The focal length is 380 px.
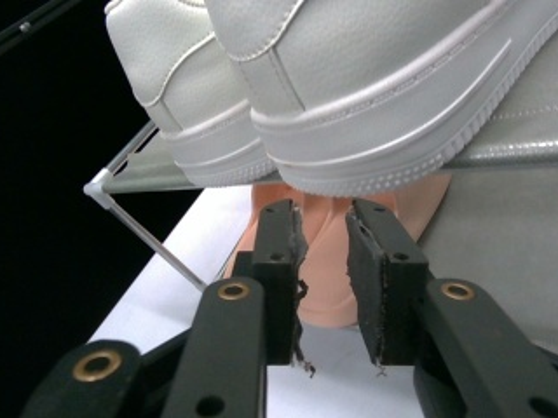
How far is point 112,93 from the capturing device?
1.150 meters

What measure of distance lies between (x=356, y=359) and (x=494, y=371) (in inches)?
11.02

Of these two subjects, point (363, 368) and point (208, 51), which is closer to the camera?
point (208, 51)

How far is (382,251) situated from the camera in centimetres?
8.0

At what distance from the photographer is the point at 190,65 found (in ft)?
0.558

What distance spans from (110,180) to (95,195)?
0.028 metres

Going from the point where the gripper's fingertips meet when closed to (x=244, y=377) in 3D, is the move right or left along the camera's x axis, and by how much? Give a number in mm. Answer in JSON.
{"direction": "left", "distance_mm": 17}

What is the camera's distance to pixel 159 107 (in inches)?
7.38

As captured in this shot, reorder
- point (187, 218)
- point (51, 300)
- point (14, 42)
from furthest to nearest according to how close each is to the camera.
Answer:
1. point (51, 300)
2. point (14, 42)
3. point (187, 218)

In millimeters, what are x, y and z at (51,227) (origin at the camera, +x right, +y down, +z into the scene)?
(-636, 51, 1075)

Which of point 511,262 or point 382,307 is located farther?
point 511,262

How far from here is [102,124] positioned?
113.9 centimetres

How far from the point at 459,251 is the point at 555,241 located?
70 millimetres

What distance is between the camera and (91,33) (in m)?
1.092

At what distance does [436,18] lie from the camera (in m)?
0.109

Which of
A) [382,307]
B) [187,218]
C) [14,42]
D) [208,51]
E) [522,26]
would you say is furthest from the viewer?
[14,42]

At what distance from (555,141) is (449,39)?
0.049 meters

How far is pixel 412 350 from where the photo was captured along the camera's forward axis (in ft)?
0.254

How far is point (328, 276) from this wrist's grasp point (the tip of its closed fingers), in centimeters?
23.2

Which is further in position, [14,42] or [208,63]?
[14,42]

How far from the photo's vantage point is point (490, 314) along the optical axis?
6.2 cm

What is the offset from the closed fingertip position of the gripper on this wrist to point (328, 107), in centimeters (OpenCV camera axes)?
(0.4, -4.0, 1.1)

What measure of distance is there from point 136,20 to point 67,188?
1.070 metres

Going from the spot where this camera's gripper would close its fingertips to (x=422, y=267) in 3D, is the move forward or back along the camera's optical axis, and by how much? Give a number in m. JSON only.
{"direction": "back", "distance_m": 0.038}

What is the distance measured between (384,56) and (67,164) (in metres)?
1.162

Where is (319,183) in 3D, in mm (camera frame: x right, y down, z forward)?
(15, -9, 142)

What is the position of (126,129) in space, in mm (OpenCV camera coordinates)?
(-474, -247, 1192)
